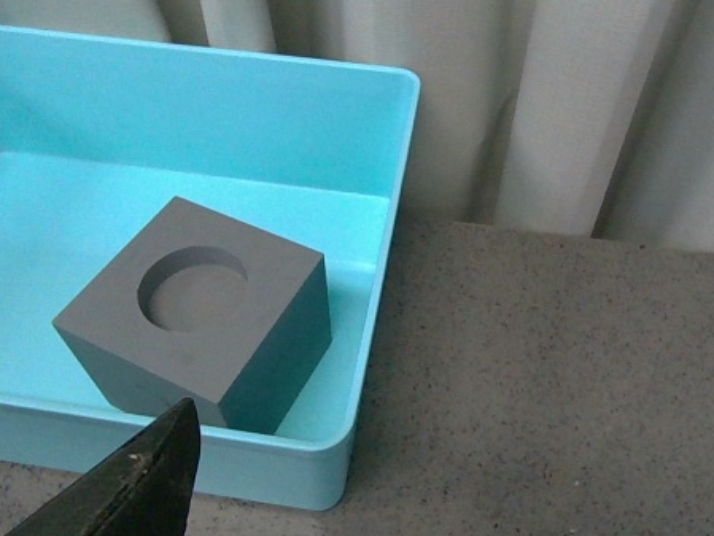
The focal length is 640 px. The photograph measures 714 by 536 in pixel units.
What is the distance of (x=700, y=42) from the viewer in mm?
356

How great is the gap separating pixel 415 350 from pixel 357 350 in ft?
0.112

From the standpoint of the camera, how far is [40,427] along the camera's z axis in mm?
259

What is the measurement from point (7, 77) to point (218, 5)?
0.539ft

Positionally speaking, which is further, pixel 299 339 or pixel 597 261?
pixel 597 261

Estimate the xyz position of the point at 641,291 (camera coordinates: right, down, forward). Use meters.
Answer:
(0.180, 0.015, 0.390)

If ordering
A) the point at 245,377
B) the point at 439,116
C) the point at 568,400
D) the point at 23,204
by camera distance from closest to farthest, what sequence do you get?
the point at 245,377 → the point at 568,400 → the point at 439,116 → the point at 23,204

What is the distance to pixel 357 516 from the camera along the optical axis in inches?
12.10

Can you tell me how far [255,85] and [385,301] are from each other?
155mm

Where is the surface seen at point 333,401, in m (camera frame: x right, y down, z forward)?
(-0.013, 0.072, 0.344)

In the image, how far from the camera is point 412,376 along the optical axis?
1.165 ft

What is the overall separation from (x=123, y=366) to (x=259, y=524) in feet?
0.331

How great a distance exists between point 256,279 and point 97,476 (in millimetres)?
218

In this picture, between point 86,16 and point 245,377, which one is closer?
point 245,377

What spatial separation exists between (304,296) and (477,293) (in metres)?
0.134

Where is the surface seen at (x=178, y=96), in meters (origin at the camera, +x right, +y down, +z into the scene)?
(-0.113, -0.109, 0.410)

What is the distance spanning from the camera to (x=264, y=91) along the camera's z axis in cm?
39.5

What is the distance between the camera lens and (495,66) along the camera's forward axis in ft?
1.292

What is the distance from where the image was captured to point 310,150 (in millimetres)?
422

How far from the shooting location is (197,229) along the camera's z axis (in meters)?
0.318

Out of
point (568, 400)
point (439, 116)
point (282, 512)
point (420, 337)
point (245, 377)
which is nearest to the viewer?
point (245, 377)

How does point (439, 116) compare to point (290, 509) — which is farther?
point (439, 116)

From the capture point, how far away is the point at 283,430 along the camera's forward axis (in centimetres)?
33.3
